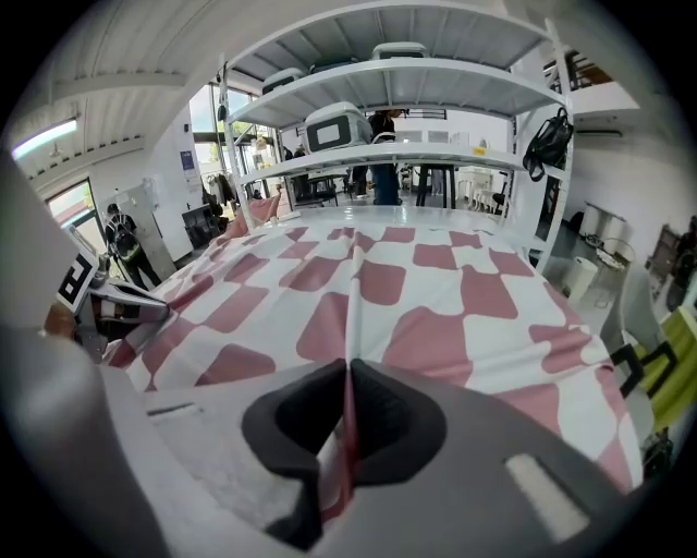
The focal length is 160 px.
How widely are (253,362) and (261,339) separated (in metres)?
0.029

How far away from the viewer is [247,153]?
13.091ft

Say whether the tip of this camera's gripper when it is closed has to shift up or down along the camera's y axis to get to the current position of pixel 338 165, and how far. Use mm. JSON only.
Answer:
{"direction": "up", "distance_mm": 872}

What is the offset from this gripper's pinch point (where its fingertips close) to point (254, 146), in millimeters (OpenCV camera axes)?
(-600, -907, 692)

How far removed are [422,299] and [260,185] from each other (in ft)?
21.256

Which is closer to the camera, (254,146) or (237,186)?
(254,146)

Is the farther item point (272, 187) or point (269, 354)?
point (272, 187)

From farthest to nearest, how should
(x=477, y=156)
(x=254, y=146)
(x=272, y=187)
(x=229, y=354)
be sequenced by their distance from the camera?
(x=272, y=187), (x=254, y=146), (x=477, y=156), (x=229, y=354)

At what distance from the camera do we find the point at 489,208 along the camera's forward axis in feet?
8.725

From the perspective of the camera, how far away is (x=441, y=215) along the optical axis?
1011 mm

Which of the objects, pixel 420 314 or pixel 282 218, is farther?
pixel 282 218

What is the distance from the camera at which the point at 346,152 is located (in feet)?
2.190

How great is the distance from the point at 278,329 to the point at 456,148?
924mm

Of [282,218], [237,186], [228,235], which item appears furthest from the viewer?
[228,235]

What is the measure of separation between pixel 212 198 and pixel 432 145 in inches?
186.56

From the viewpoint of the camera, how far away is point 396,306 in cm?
19.8

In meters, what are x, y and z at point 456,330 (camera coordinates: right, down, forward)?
(0.118, 0.056, 0.157)

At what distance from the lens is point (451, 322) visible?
16.7 centimetres

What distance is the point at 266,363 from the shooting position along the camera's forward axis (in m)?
0.151

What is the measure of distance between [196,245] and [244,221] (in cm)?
229.7

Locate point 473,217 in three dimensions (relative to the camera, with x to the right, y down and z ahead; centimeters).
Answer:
(89.9, -45.0, 98.5)

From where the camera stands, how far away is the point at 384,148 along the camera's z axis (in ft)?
2.046

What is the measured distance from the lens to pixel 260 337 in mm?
176

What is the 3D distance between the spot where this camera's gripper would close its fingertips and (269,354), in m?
0.096

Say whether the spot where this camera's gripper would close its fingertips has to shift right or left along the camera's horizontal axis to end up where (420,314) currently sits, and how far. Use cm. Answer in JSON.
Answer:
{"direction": "right", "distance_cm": 9.2}

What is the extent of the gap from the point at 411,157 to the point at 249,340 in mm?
1327

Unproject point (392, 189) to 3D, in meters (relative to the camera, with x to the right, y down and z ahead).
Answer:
(0.530, -1.100, 1.821)
